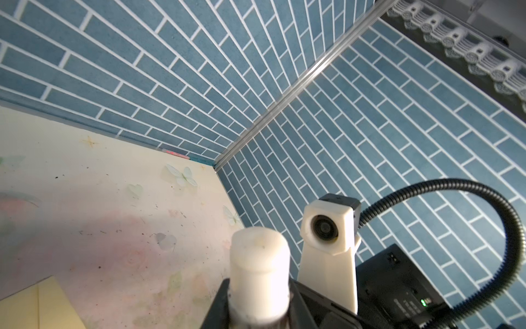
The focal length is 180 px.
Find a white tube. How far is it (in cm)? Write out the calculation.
Pixel: (260, 251)
Endpoints: (230, 275), (288, 276)
Size in pixels = sqrt((288 - 230)^2 + (276 - 275)^2) = 58 px
True size ≈ 2.1 cm
Depth = focal length * true size / size in pixels = 180 * 2.1 / 58 = 6.5 cm
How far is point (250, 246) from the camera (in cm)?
6.6
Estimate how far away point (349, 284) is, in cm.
14.2
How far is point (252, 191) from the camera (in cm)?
81.1
